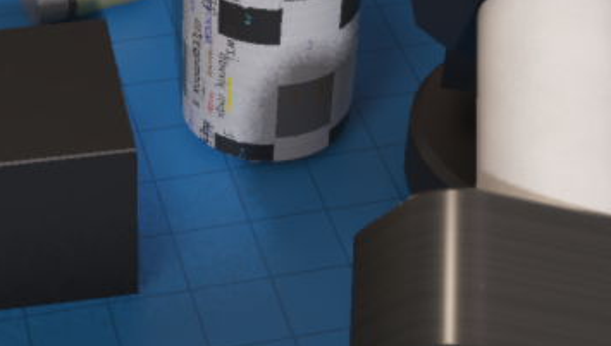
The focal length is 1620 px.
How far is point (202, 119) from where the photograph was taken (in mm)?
743

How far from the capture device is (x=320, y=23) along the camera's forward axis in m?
0.699

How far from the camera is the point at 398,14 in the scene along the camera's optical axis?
84.4 cm

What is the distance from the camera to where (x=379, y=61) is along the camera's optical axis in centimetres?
81.4

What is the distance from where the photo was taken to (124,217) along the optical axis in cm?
65.1

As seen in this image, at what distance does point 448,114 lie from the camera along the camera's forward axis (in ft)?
2.395

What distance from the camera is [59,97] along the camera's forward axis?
0.650 metres

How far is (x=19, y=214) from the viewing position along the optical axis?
25.07 inches

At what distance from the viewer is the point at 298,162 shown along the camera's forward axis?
0.753 m

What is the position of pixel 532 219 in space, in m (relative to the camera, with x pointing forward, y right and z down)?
(0.395, 0.054, 0.011)
